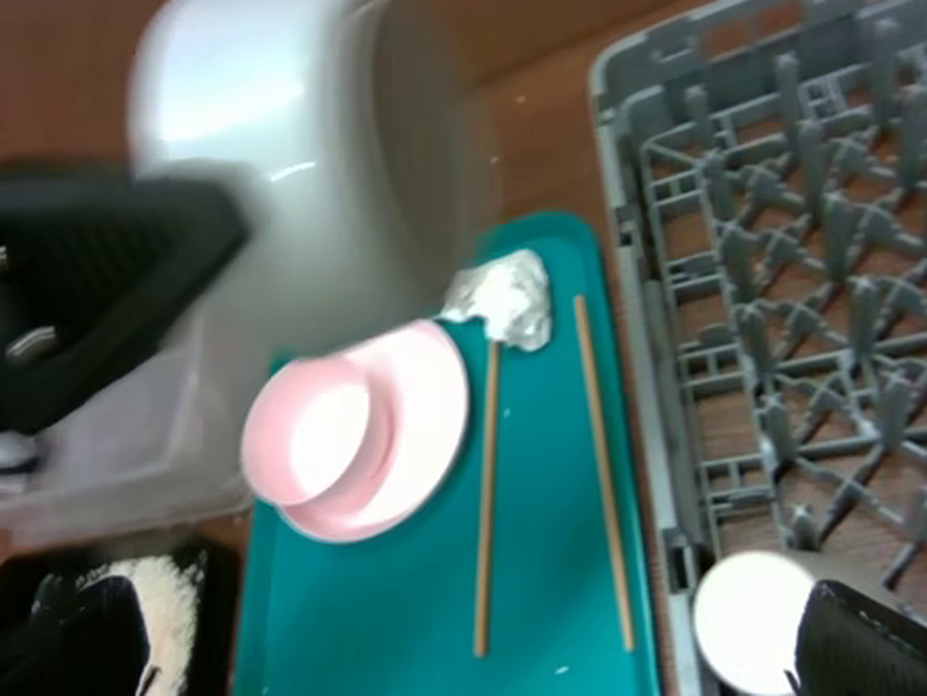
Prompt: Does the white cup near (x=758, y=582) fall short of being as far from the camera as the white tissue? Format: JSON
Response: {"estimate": "yes"}

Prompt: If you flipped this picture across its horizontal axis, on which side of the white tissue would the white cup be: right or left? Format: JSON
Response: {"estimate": "right"}

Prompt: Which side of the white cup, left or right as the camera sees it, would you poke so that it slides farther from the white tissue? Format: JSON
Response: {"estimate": "left"}

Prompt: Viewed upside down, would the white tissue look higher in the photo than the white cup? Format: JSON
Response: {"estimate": "no"}

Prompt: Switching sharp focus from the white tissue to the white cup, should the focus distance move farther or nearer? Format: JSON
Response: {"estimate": "nearer"}

